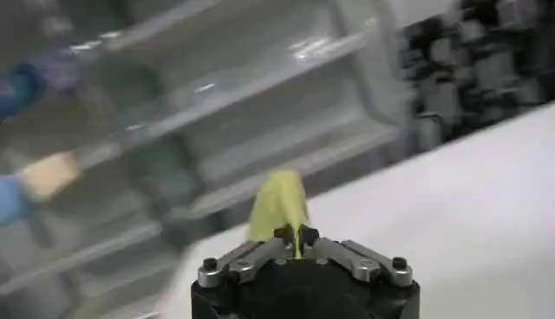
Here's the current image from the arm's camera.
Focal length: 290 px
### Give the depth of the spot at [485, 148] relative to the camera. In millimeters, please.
roughly 559 mm

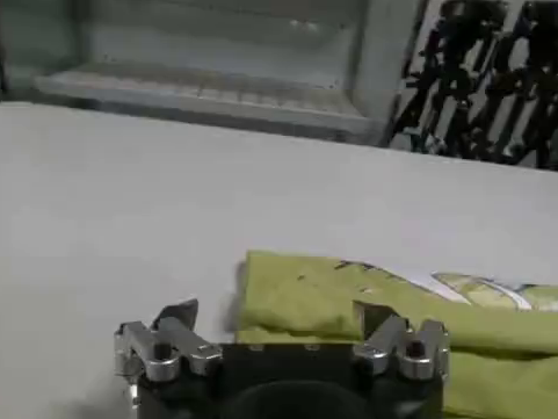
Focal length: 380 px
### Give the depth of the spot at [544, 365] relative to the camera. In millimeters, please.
roughly 243 mm

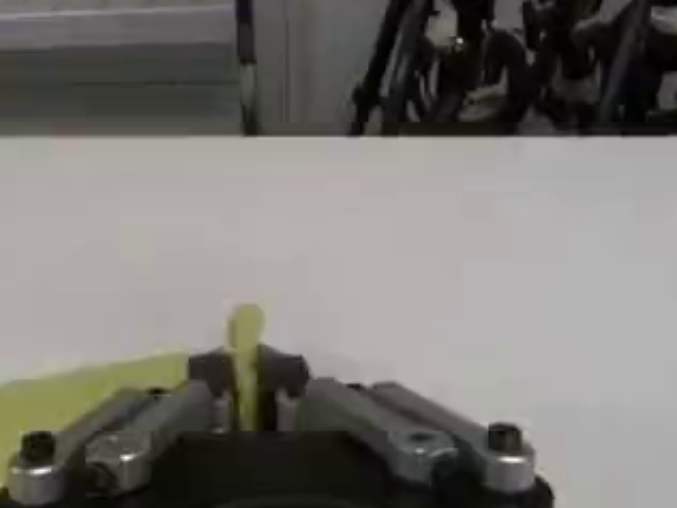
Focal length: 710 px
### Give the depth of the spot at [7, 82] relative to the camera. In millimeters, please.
roughly 1158 mm

